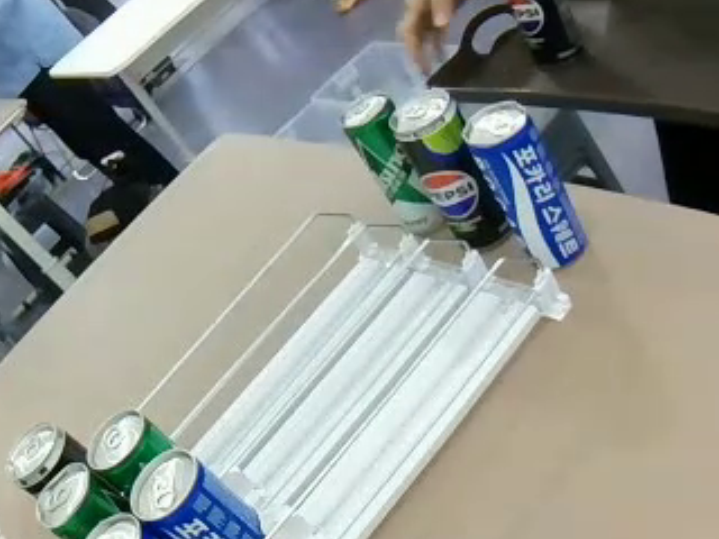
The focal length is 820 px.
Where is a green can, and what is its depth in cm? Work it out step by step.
Pixel: (75, 504)
Edges: (49, 529), (99, 484)
Apparent size = √((99 - 49)² + (529 - 484)²) = 67 px
Physical size ≈ 4.8 cm
Distance = focal length × physical size / apparent size = 820 × 4.8 / 67 = 58.7 cm
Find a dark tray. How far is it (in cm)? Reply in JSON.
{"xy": [679, 43], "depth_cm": 67.1}
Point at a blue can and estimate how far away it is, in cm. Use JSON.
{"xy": [504, 140], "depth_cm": 55.7}
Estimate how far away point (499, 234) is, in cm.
68.5
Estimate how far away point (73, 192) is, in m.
3.645
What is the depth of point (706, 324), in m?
0.509
